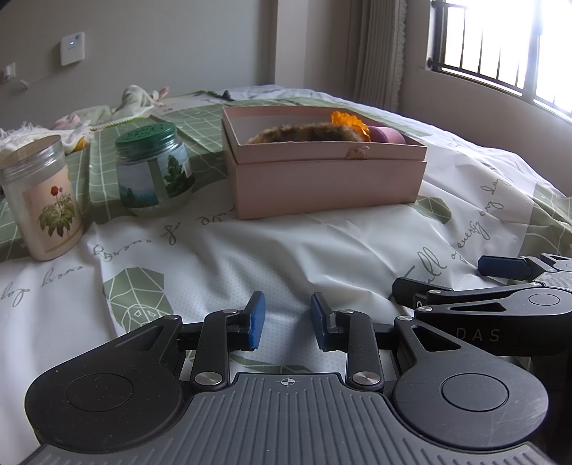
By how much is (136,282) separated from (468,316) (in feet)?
0.651

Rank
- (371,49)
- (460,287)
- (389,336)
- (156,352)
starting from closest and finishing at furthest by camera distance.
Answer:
(156,352), (389,336), (460,287), (371,49)

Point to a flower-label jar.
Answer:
(43, 207)

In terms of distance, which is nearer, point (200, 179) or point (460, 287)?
point (460, 287)

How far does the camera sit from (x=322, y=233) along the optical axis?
0.684ft

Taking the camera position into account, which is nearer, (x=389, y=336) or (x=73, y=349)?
(x=389, y=336)

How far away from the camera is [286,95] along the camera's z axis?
3.029 feet

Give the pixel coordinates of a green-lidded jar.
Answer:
(154, 171)

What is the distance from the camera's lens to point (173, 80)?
1151mm

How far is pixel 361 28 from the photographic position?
55.32 inches

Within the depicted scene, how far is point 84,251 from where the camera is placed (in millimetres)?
183

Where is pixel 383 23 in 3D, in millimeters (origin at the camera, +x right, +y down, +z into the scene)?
(638, -1422, 1253)

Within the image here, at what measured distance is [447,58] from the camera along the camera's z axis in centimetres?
116.1

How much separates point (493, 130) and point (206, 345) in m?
1.678

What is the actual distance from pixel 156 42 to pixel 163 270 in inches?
56.26

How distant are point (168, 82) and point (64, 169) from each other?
1309mm

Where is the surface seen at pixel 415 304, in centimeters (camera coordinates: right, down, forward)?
(7.9, 4.2, 14.6)

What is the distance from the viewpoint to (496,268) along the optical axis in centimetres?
17.3

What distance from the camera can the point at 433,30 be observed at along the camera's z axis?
1123 mm
